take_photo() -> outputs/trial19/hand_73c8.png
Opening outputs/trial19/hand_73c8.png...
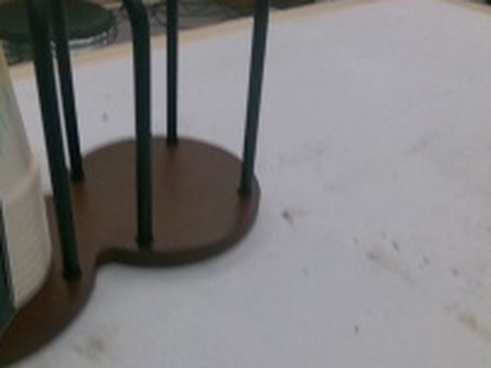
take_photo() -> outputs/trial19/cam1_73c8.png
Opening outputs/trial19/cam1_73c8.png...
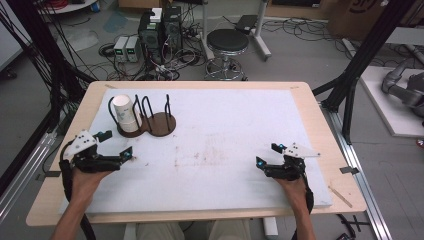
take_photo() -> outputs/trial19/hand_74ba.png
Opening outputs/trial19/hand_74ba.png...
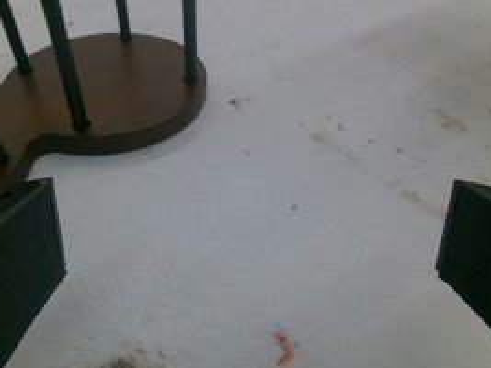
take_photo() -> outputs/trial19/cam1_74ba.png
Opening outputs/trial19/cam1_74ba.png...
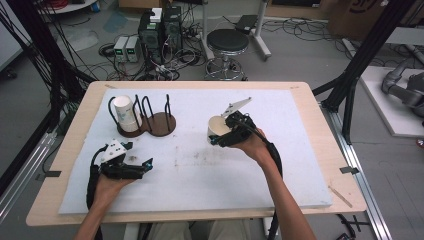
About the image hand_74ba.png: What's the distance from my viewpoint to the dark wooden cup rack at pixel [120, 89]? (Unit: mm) around 201 mm
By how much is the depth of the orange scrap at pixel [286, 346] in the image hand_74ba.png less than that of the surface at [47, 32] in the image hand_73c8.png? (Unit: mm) 45 mm
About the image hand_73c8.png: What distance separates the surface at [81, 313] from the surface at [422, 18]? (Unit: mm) around 590 mm
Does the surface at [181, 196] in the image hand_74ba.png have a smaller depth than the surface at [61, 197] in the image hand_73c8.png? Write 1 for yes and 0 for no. 1
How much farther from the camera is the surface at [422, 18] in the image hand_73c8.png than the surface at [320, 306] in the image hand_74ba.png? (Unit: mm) 529 mm
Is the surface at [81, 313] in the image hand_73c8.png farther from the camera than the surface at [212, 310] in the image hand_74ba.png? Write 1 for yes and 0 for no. 1
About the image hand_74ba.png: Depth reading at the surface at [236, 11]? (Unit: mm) around 322 mm
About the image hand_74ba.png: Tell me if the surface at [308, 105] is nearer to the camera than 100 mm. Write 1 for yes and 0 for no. 0
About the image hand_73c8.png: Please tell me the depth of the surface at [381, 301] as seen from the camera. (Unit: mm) around 240 mm
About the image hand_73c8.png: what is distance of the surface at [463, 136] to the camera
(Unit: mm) around 396 mm
